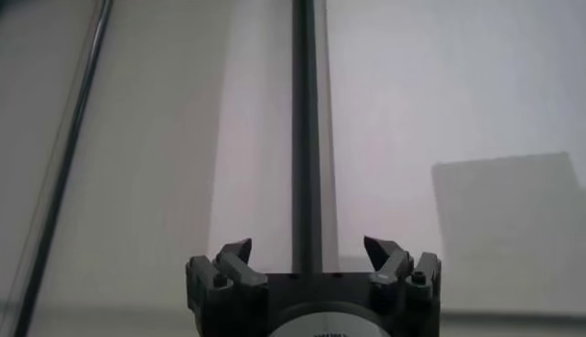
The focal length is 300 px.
- does the surface at <181, 272> sit closer to the lens than the surface at <446, 290> does
True or false?
= false
- Now find how far the surface at <181, 272> is from the surface at <442, 237>. Measure in m.
= 0.88
- Where along the depth axis is the surface at <343, 43>, counting from the camera? Measure in m.
= 1.25
